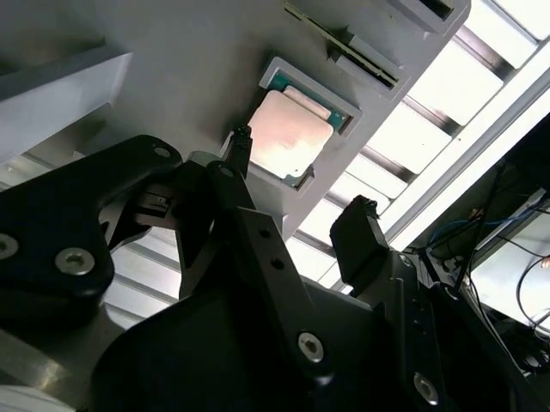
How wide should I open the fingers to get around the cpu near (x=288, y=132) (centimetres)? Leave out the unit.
4.3

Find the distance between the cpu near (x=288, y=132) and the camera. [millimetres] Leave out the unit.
191

